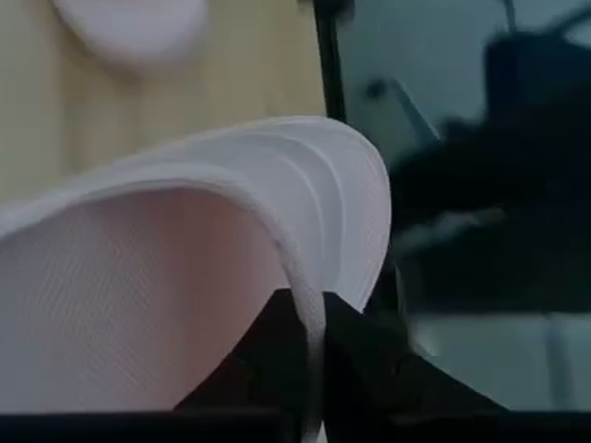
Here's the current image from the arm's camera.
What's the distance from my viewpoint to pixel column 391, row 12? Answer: The camera is 72 in from pixel column 391, row 12.
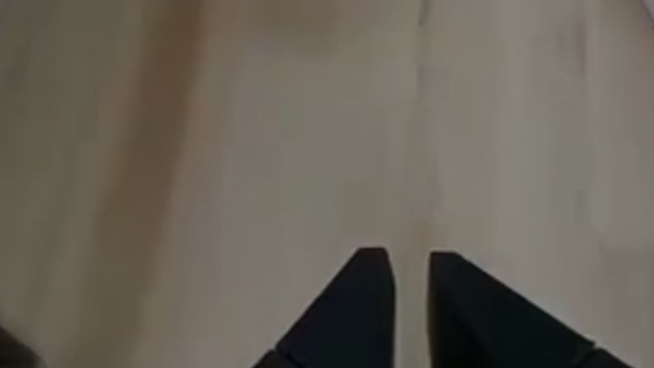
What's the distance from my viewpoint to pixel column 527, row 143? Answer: The camera is 16 in from pixel column 527, row 143.
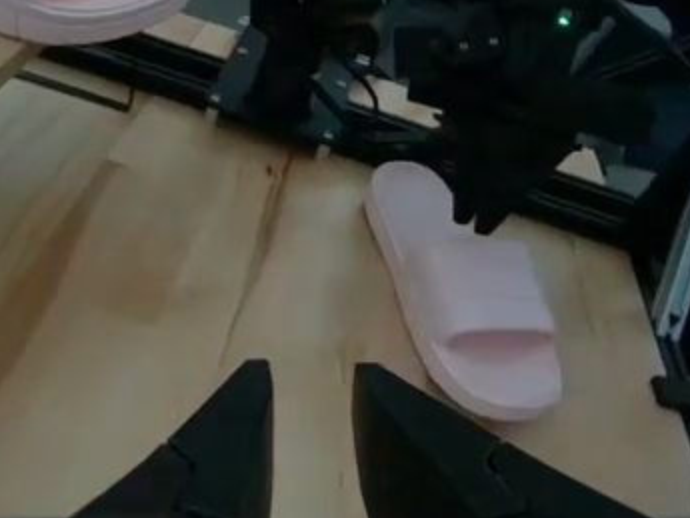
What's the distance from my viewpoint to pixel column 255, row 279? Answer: The camera is 18 in from pixel column 255, row 279.
